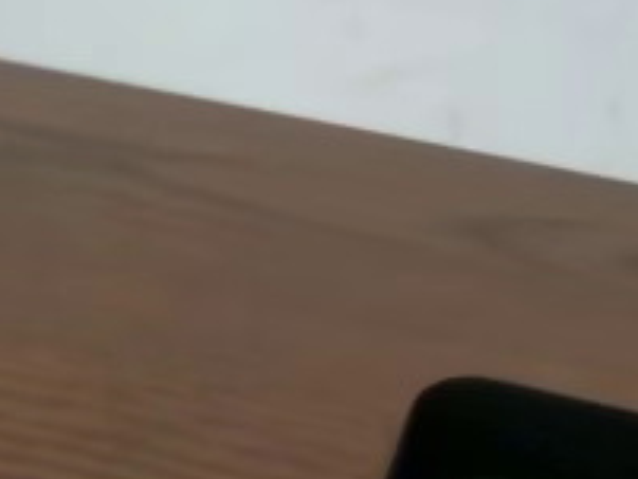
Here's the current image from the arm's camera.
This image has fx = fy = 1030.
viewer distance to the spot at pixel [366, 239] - 20 in
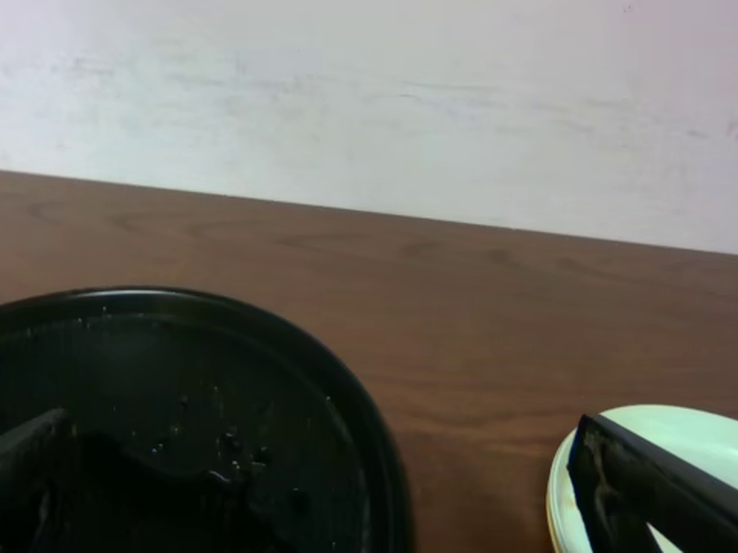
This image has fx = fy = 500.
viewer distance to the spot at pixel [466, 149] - 22 in
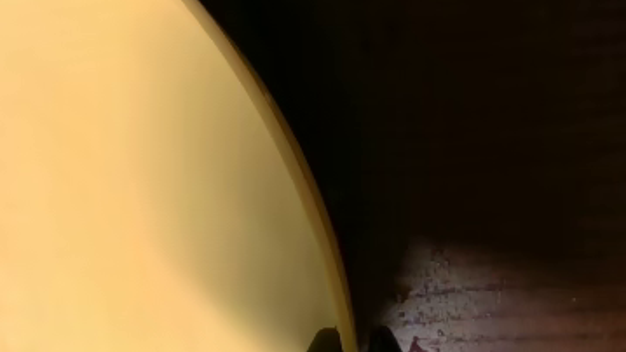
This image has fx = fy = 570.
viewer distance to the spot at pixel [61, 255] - 5 in
